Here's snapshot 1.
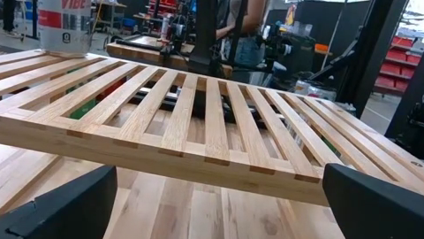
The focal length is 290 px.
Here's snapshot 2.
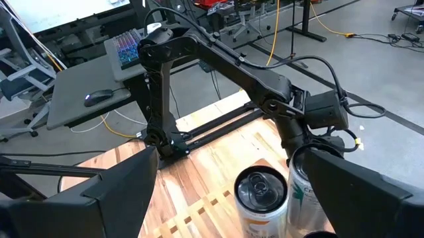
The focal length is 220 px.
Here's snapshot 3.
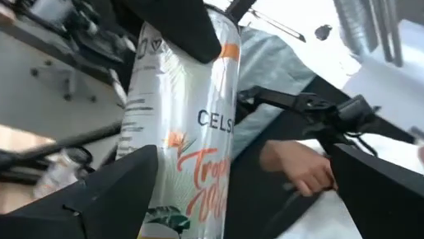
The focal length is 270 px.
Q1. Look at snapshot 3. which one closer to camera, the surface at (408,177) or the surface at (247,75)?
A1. surface at (408,177)

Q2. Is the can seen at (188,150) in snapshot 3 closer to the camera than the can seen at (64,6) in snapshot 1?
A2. Yes

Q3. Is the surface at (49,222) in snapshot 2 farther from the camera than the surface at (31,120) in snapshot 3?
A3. No

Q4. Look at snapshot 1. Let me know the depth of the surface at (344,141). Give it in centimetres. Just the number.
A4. 25.9

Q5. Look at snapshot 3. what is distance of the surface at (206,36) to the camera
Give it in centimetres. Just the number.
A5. 12.6

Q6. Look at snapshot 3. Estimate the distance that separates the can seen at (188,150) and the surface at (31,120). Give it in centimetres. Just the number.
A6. 250.9

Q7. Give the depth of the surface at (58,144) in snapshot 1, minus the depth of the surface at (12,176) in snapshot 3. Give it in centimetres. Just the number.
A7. -39.9

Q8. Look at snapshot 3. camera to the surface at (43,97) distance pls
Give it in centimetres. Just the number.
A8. 256.4

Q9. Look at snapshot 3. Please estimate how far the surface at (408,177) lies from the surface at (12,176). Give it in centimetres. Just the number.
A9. 68.0

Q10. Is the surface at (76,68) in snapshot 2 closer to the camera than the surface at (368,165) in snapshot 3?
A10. No

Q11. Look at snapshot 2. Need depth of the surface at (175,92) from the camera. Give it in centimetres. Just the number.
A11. 265.4

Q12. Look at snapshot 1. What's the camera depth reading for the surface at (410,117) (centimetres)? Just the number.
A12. 82.3

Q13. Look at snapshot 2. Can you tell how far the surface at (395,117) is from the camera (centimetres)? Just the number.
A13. 174.2

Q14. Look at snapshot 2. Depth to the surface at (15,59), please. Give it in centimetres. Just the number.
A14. 235.4

